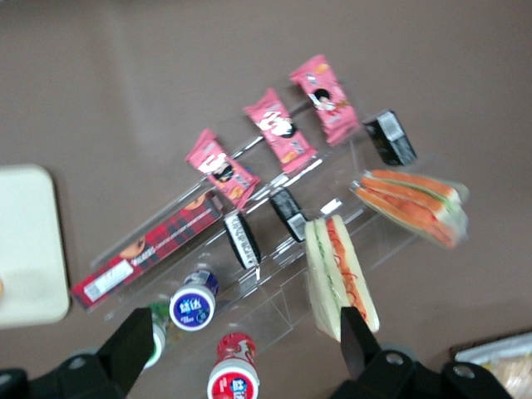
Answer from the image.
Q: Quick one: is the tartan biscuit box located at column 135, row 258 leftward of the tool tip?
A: yes
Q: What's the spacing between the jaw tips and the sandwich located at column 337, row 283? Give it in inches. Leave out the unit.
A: 8.6
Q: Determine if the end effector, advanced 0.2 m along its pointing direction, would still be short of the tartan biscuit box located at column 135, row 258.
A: yes
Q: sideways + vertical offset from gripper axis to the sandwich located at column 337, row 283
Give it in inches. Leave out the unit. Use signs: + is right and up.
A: (3.3, -2.5)
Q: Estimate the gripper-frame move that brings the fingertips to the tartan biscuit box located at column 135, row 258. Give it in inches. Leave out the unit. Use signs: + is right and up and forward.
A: (-7.0, -2.6, 11.2)
